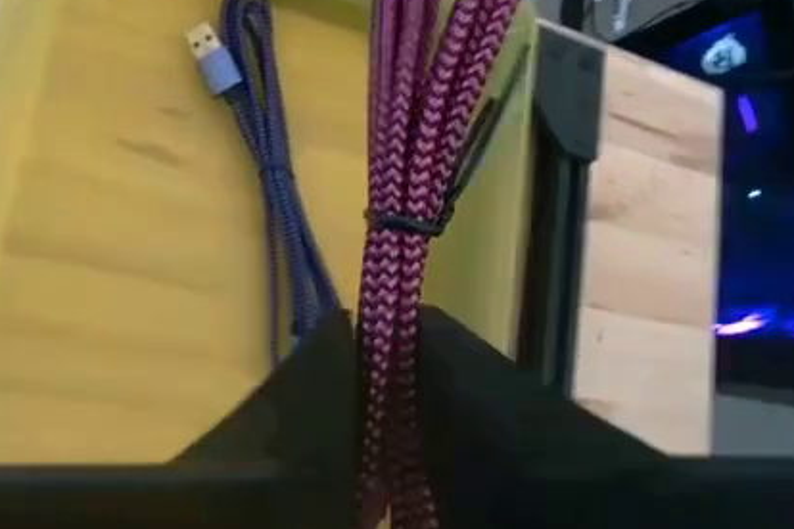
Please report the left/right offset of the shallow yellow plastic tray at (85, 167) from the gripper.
Left 0.106 metres.
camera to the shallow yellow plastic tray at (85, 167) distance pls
~0.246 metres.
